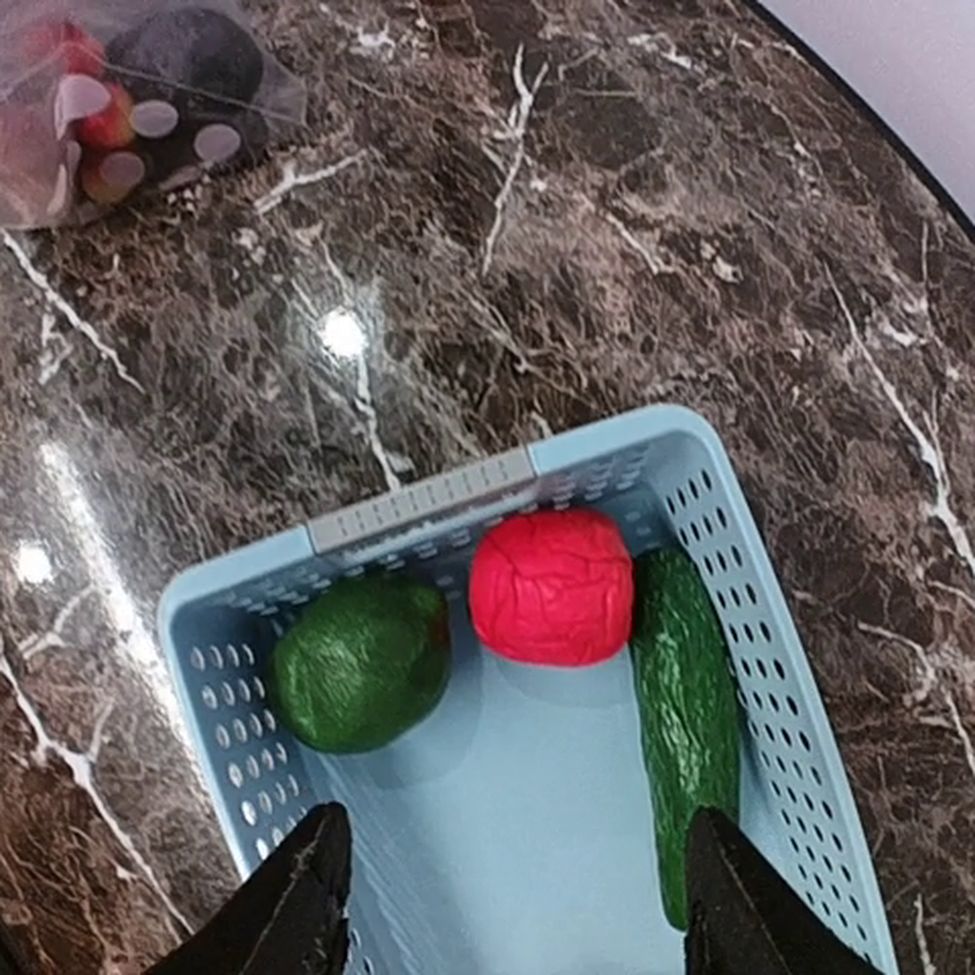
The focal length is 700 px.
The correct sideways move for the gripper to line up with the green vegetable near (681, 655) is to the right.
from the camera's view, the green vegetable is, relative to the blue basket near (504, 854), on the right.
Toward the blue basket near (504, 854), the green vegetable must move in the image in this vertical direction: down.
